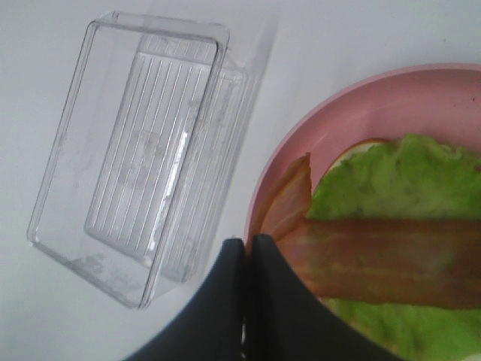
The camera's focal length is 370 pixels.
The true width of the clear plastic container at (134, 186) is 15.2 cm.
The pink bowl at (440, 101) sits 21.7 cm from the camera.
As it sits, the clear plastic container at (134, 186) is 4.9 cm tall.
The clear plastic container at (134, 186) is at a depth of 32.8 cm.
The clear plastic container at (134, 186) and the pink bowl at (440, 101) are 24.0 cm apart.
